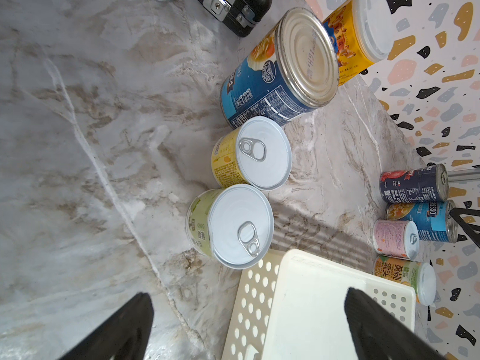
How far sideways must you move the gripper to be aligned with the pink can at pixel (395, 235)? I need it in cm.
right 30.1 centimetres
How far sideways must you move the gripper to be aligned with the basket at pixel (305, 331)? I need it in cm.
right 8.7 centimetres
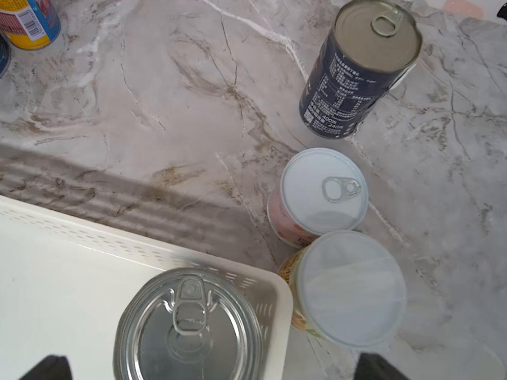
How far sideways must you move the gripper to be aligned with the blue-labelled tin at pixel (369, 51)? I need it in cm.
right 12.5 centimetres
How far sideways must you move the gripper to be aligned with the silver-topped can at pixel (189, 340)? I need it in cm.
left 1.6 centimetres
